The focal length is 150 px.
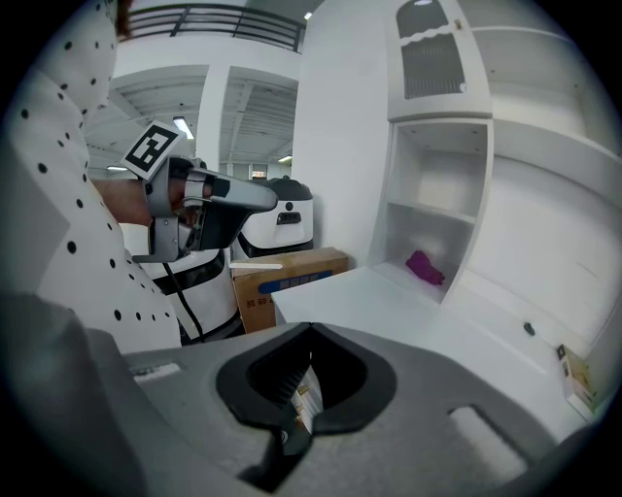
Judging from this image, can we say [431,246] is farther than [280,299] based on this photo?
Yes

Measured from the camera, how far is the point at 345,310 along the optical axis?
323 millimetres

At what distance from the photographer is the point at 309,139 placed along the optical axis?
1153 mm

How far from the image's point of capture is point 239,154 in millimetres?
4183

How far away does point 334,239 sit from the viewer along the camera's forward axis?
1.054 m

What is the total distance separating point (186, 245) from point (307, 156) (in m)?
1.383

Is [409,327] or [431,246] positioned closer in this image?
[409,327]

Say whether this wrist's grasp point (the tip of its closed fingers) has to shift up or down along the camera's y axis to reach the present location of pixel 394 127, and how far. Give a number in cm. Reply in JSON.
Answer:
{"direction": "up", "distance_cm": 42.9}

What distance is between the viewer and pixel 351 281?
1.404 feet

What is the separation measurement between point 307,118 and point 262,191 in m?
1.513

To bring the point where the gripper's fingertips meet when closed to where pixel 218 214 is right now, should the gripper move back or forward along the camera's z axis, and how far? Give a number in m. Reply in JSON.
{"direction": "forward", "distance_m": 0.064}

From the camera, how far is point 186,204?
0.131 meters

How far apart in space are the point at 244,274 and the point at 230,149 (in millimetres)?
5341

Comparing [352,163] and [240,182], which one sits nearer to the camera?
[240,182]

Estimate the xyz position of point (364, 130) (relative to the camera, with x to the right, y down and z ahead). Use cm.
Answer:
(30.0, -66.7, 66.3)

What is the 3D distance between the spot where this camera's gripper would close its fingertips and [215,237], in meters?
0.164

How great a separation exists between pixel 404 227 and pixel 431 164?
28.8 centimetres

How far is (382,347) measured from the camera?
6.5 cm

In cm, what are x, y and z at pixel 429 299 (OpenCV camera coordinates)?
(34.4, 14.7, 35.0)

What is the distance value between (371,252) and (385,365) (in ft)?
1.605

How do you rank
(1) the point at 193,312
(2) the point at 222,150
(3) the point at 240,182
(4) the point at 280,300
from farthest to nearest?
(2) the point at 222,150, (1) the point at 193,312, (4) the point at 280,300, (3) the point at 240,182

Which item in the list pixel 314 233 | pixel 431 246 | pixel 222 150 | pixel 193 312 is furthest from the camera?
pixel 222 150

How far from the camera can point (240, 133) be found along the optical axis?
3.056 m

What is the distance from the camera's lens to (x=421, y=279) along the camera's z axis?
1.464ft

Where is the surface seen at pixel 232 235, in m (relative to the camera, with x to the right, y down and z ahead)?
(-0.110, -0.020, 0.191)

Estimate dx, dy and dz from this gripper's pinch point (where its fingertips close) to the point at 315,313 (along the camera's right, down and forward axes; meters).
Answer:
(0.016, 0.089, 0.205)

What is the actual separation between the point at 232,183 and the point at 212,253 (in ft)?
2.279
